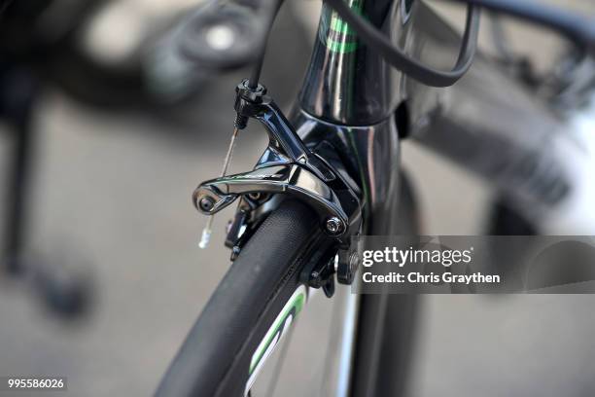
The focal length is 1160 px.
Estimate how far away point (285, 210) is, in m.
0.471
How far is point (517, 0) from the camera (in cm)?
55.2
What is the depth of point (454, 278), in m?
0.517
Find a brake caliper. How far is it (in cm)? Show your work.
Position in the image: (290, 181)
Endpoints: (235, 101), (354, 272)
Size in pixels = √((354 − 235)² + (272 − 101)²) = 208 px
Actual size ≈ 8.5 cm
Distance = focal length × actual size ÷ size in pixels = 1160 × 8.5 ÷ 208 = 47.4 cm
